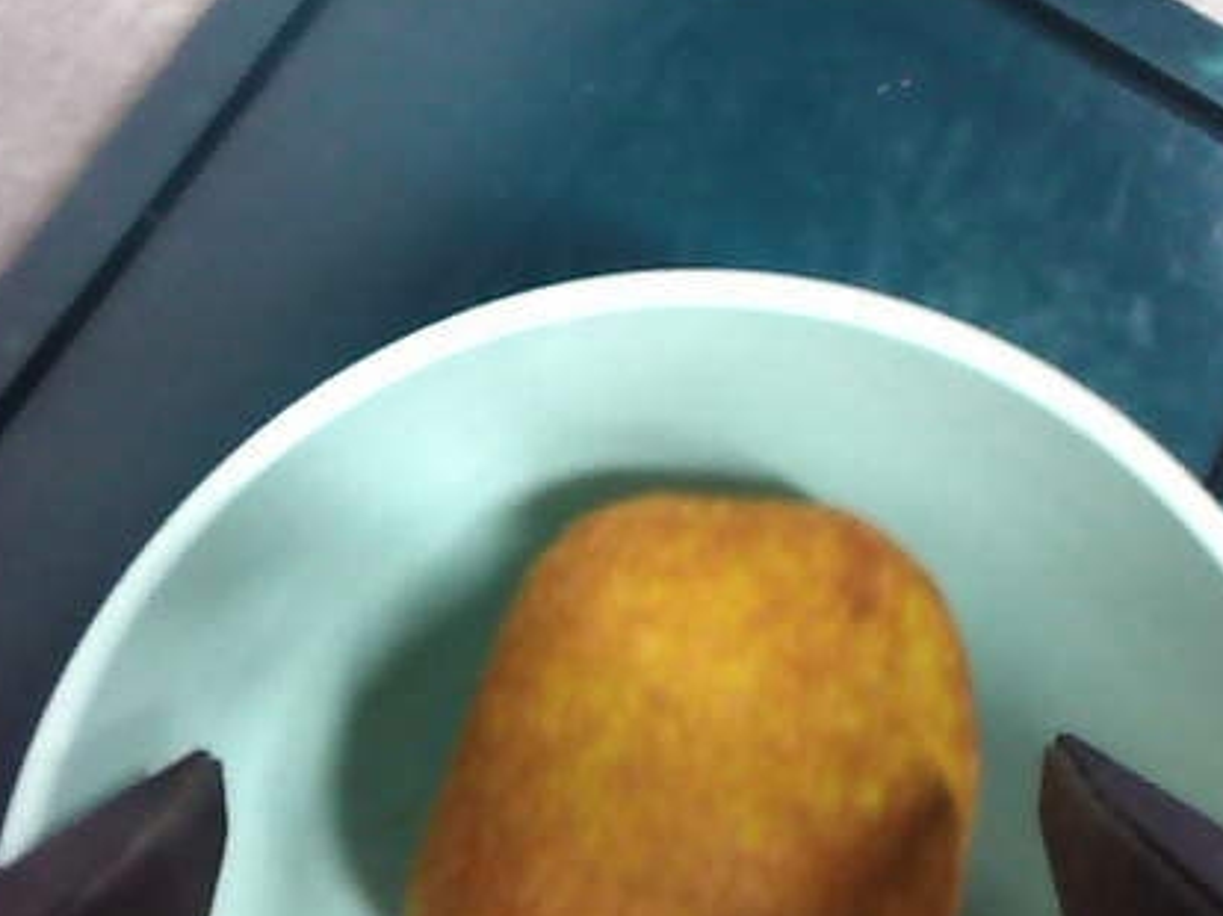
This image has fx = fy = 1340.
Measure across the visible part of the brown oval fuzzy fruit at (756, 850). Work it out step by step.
Actual span ~ 5.4 cm
Opposite edges: (452, 759), (959, 911)
Span in pixels = sqrt((959 - 452)**2 + (911 - 759)**2) = 529 px
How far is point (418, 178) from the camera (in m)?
0.189
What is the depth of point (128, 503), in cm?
17.6
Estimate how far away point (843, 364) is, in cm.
13.4
